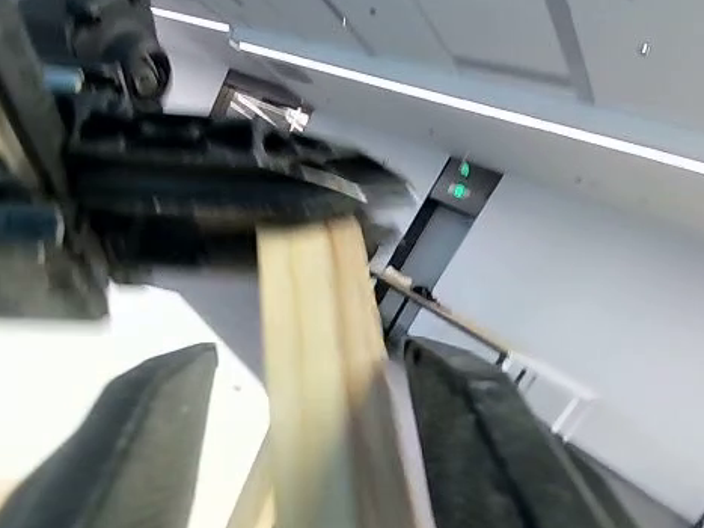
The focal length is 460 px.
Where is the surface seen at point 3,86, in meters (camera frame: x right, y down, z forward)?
(-0.074, -0.038, 0.096)

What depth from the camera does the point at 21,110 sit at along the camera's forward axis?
0.330 ft

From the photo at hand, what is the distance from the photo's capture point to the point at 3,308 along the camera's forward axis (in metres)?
0.126

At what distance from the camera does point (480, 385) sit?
2.79 inches

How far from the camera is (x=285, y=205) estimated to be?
4.54 inches

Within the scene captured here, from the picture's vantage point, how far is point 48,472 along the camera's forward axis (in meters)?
0.056

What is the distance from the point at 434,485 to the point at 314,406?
2.8 cm

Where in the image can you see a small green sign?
(459,181)

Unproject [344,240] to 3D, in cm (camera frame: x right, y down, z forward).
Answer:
(-0.2, -0.6, 11.5)

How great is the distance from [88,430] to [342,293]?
0.060 m

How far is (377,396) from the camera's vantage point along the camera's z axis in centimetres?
9.5

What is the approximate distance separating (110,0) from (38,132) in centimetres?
8.5

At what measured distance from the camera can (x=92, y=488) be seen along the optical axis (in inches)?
2.12

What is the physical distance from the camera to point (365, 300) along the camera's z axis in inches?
4.23
